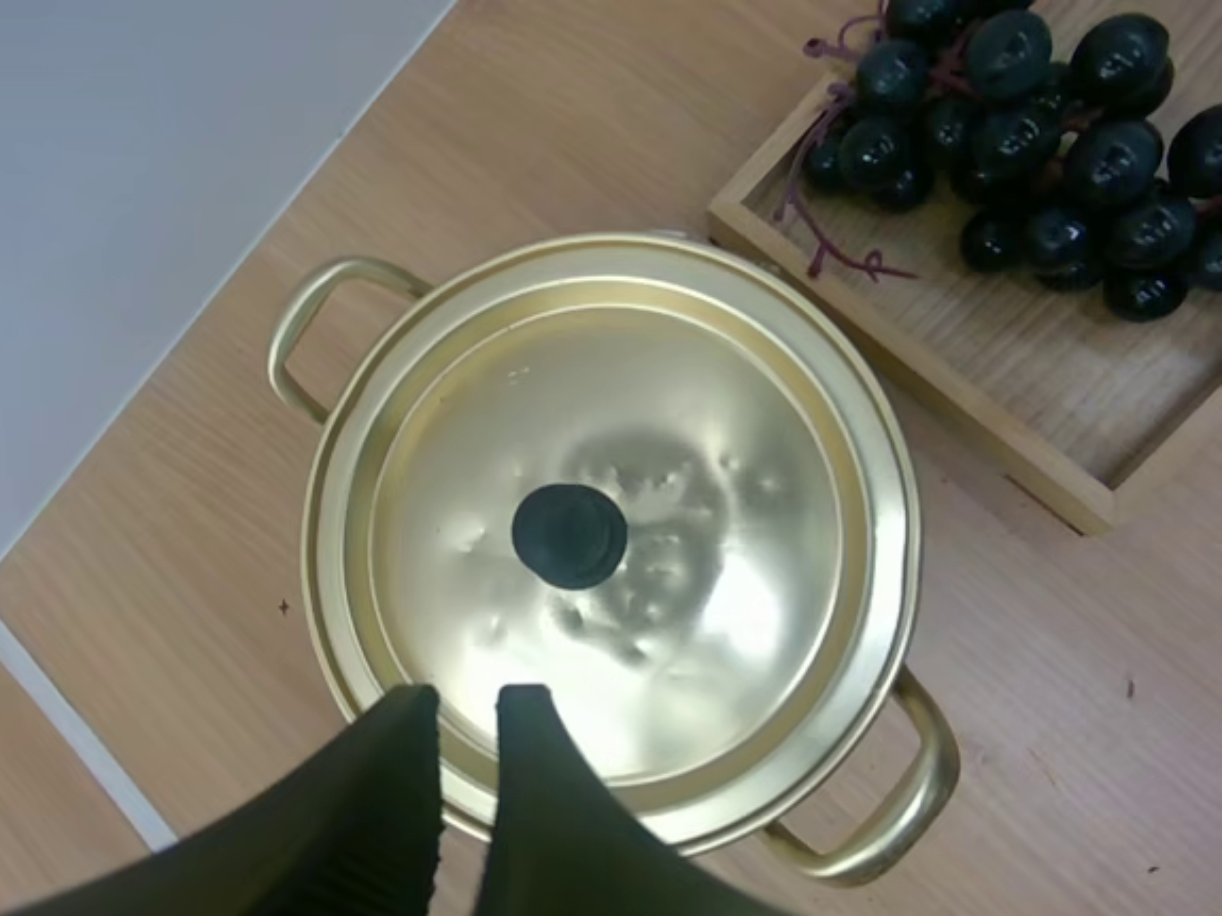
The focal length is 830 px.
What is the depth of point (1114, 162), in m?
0.214
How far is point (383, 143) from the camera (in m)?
0.336
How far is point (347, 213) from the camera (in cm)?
33.7
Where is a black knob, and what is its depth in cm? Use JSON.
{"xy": [568, 526], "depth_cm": 19.9}
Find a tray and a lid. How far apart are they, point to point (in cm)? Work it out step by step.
Tray: at (1091, 404), depth: about 25.6 cm
Lid: at (611, 479), depth: about 22.4 cm
Gap across the image: about 15.4 cm
Depth gap = 25.6 - 22.4 = 3.2 cm
Straight-line distance = sqrt(gap across the image^2 + depth gap^2) = sqrt(15.4^2 + 3.2^2) = 15.7 cm
